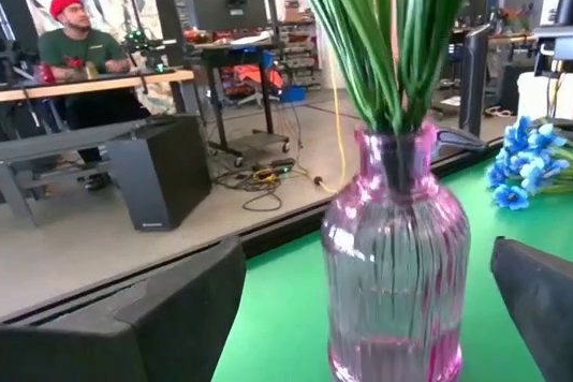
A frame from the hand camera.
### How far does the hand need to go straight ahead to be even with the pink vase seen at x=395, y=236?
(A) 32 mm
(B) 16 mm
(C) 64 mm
(B) 16 mm

